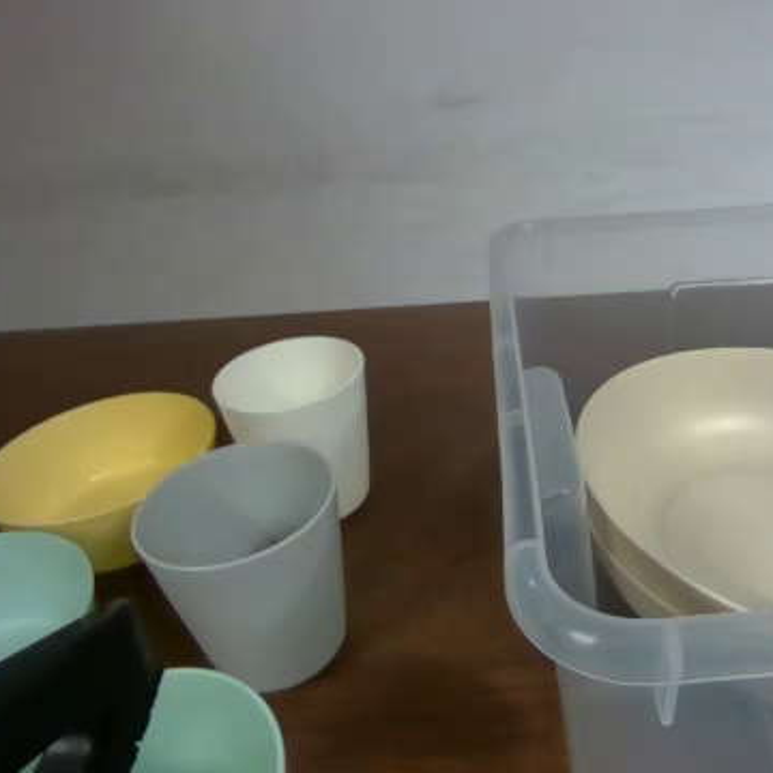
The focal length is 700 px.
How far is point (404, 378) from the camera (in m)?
0.516
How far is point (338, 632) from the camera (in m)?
0.300
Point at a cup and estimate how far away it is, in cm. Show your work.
Position in the image: (235, 524)
Endpoints: (201, 459), (330, 660)
Size in pixels = √((330 − 201)² + (660 − 459)²) = 239 px
True size ≈ 10.0 cm
Distance from the camera = focal length × true size / size in pixels = 700 × 10.0 / 239 = 29.3 cm
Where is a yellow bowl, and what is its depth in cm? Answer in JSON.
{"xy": [63, 484], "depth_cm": 39.7}
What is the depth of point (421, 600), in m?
0.327
